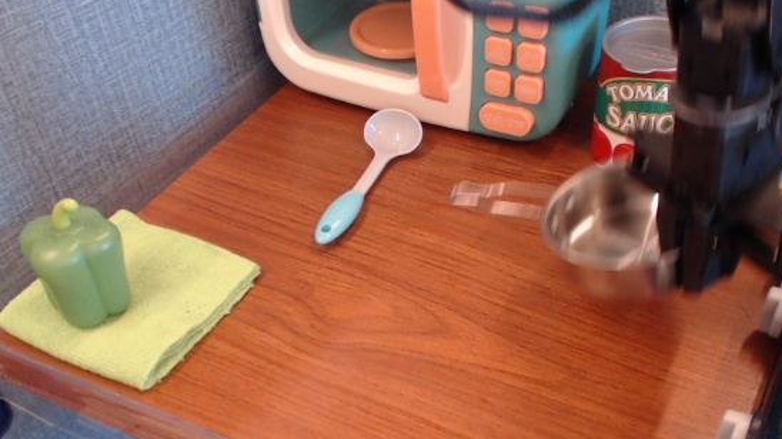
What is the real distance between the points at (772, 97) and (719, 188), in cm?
4.2
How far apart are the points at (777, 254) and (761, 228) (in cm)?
1.6
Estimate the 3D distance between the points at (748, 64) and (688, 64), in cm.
2.4
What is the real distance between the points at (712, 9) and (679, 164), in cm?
7.2
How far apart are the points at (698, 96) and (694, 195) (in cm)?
5.0
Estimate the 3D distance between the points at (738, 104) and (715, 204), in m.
0.051
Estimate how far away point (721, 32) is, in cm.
32.0
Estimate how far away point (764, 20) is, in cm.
32.1
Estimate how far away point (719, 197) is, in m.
0.375
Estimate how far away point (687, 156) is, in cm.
37.5
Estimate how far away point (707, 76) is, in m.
0.338
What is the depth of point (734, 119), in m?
0.339
